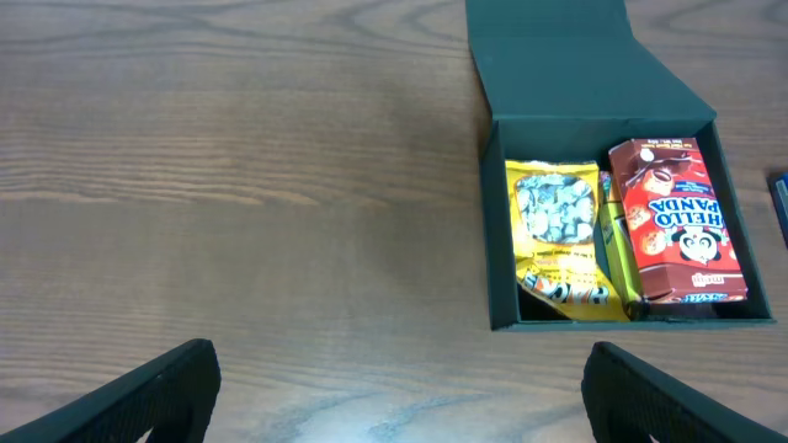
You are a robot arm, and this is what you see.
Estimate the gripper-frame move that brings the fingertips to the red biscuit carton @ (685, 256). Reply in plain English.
In gripper coordinates, the offset from the fingertips to the red biscuit carton @ (685, 256) is 22.7 centimeters to the right, 9.0 centimeters down and 19.9 centimeters forward.

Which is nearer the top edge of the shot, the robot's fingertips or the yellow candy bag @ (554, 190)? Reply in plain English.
The yellow candy bag @ (554, 190) is closer to the top edge than the robot's fingertips.

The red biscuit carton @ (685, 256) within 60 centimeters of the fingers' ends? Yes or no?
Yes

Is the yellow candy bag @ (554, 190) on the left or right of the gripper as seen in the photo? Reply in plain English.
From the hand's current position, the yellow candy bag @ (554, 190) is to the right.

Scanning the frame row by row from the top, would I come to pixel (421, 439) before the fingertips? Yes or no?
No.

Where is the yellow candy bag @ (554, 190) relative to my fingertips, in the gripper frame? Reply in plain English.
In the end effector's own frame, reaching the yellow candy bag @ (554, 190) takes a move of 15.0 centimeters to the right, 6.8 centimeters down and 28.6 centimeters forward.

